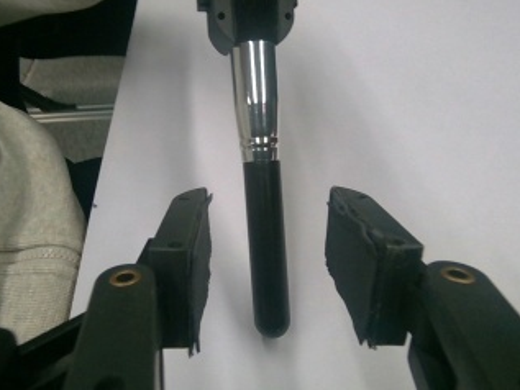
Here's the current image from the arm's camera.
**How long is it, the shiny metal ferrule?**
Measured along its longest side, the shiny metal ferrule is about 4.9 cm.

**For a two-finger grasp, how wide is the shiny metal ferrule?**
The shiny metal ferrule is roughly 1.8 cm across.

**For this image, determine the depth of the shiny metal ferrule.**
Judging by eye, the shiny metal ferrule is 14.9 cm from the camera.

